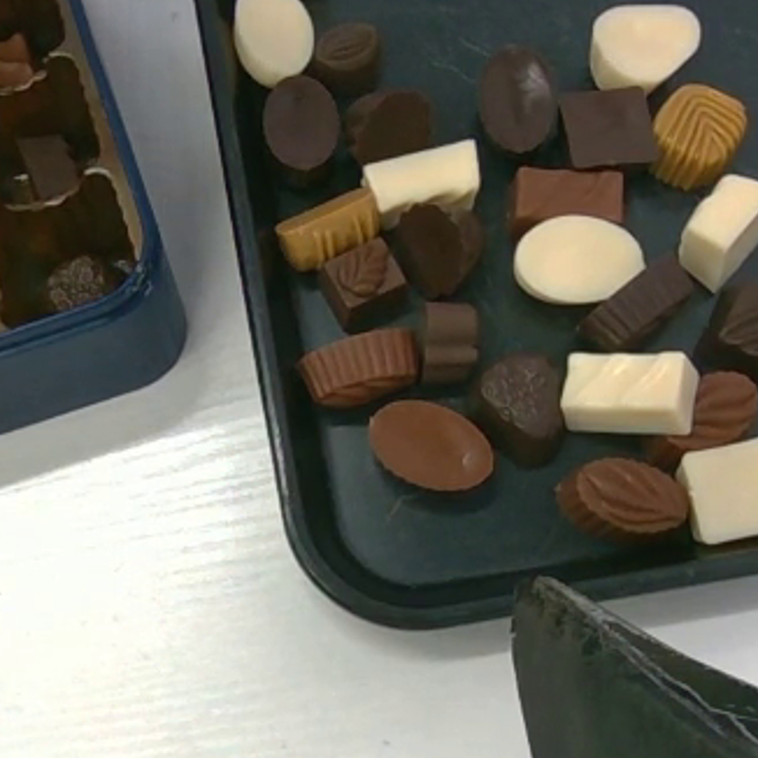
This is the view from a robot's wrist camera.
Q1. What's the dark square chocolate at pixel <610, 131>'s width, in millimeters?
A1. 28 millimetres

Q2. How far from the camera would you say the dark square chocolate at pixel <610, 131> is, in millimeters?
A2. 317 millimetres

